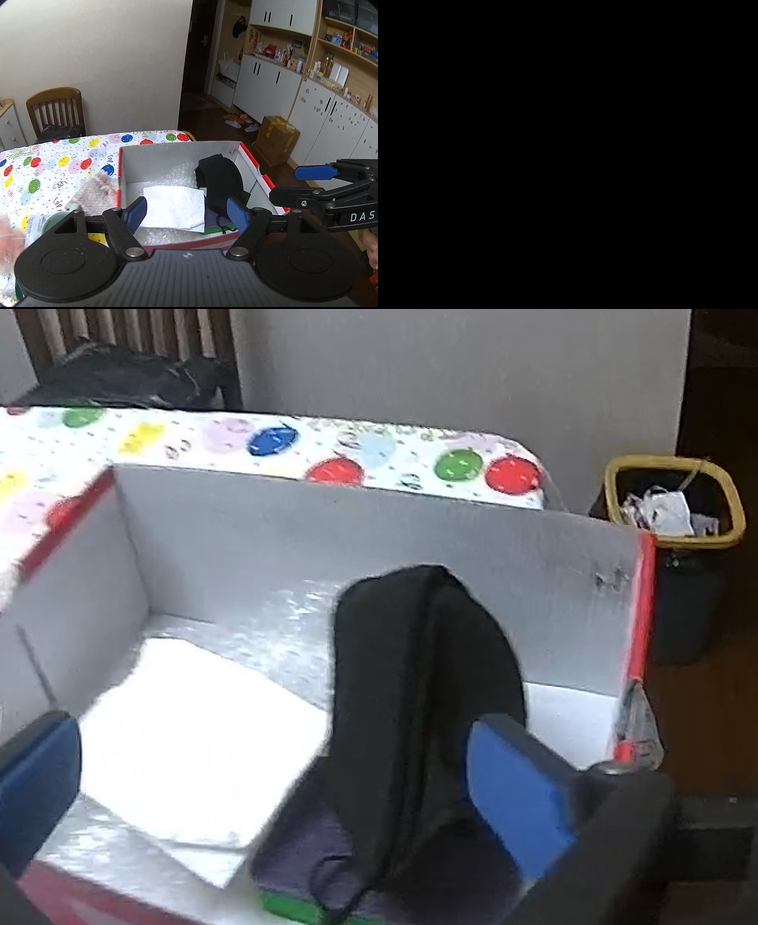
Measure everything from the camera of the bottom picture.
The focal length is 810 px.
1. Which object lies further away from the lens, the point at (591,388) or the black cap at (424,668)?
the point at (591,388)
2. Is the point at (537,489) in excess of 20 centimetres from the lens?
yes
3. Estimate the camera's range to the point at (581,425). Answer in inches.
53.6 inches
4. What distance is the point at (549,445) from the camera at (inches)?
55.0 inches
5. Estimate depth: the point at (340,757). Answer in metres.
0.312 metres
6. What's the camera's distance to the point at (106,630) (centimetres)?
43.3 centimetres
